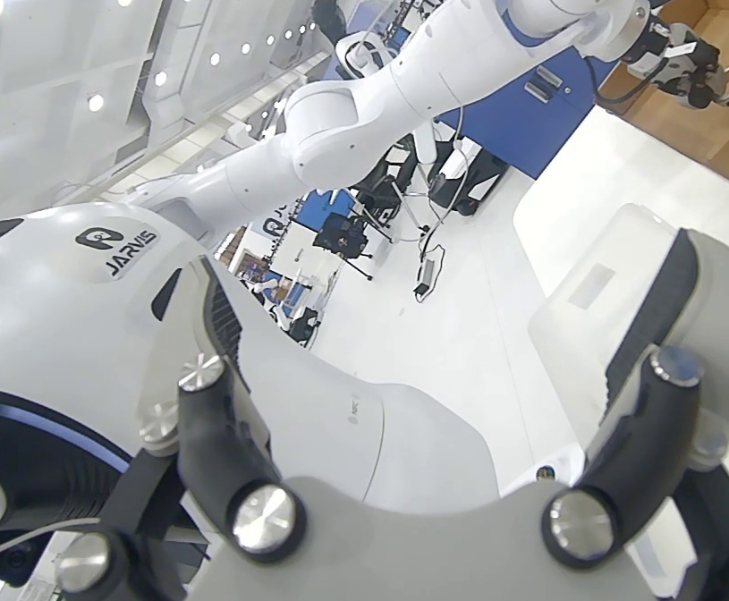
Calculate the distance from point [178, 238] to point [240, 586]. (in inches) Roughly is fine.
About 17 inches.
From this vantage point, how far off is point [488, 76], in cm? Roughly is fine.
About 41 centimetres.
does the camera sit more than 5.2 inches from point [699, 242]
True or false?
False.
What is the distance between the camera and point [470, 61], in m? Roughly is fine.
About 0.40 metres.
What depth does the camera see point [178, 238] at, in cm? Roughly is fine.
About 44 centimetres.
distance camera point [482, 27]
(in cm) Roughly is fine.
About 37 centimetres.
